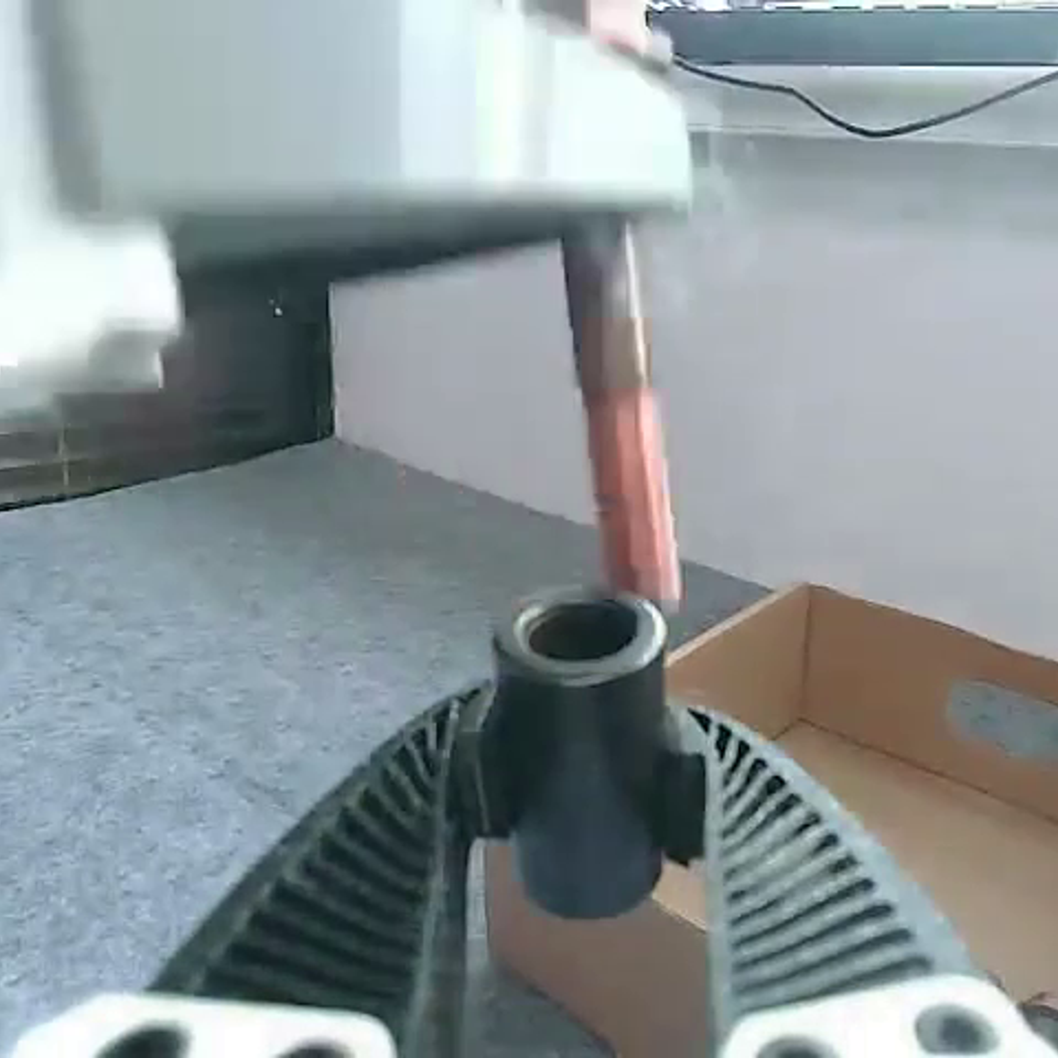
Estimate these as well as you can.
The black sleeve: how wide? A rough figure will do. -> That'd be about 0.02 meters.
What is the real-world size of the black sleeve at its longest? A rough figure will do. -> It measures roughly 0.04 meters.
